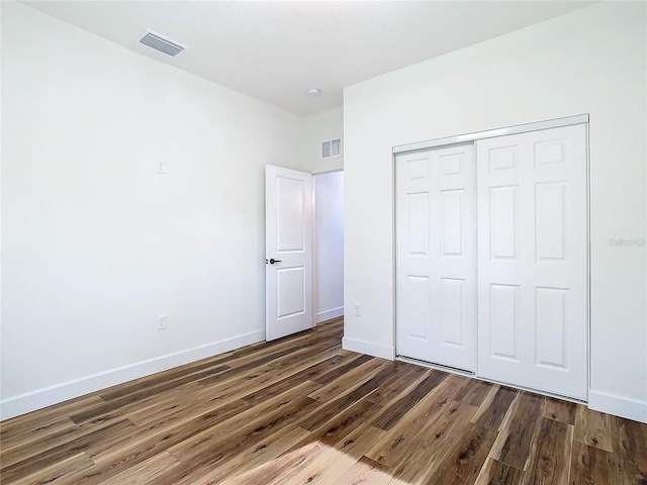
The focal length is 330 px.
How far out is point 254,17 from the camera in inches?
100

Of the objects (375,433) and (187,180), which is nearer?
(375,433)

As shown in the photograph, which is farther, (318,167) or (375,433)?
(318,167)

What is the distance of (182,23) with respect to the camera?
2629 millimetres

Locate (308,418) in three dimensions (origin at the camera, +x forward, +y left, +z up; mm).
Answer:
(2314, 102, -1224)

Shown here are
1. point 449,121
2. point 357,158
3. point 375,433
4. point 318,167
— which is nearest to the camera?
point 375,433

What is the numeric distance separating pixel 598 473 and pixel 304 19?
3433 mm

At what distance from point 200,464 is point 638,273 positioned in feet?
9.95

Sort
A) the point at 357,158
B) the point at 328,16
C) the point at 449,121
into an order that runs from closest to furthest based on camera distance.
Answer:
the point at 328,16
the point at 449,121
the point at 357,158

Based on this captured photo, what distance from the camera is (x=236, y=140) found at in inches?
154

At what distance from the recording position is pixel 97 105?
2.80m

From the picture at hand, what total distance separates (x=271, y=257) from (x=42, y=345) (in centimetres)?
226

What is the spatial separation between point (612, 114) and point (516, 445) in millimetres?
2329

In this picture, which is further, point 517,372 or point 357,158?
point 357,158

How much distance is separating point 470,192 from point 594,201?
0.90 m

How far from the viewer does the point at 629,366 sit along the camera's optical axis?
229cm

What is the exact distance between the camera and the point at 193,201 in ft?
11.4

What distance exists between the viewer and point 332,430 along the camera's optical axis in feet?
7.11

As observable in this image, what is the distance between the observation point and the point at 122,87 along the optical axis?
295 centimetres

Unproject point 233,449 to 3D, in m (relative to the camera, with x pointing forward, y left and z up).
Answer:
(1.99, 0.54, -1.23)

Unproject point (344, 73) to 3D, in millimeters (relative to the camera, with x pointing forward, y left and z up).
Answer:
(3426, -213, 1739)

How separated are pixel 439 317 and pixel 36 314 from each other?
11.0 feet

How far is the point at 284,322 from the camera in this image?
4.28 m
